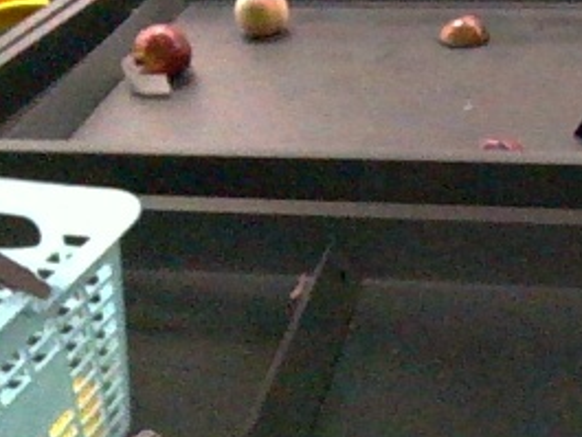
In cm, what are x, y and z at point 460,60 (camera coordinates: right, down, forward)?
(25.3, -23.7, 130.5)

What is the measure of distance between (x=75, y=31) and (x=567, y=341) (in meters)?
0.99

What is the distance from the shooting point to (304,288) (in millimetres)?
833

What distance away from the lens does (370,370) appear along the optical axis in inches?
28.53

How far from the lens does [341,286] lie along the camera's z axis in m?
0.80

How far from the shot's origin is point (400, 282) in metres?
0.82

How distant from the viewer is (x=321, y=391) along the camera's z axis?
2.312 ft

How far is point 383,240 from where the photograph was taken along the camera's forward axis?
32.20 inches

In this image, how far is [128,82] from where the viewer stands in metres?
1.35

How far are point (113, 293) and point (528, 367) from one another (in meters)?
0.34

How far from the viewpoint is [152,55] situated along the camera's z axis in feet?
4.34

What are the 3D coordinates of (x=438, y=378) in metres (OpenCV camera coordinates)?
(0.119, 0.131, 0.701)

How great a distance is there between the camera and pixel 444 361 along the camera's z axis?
2.358ft

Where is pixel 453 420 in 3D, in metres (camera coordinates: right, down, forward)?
(0.124, 0.156, 0.658)
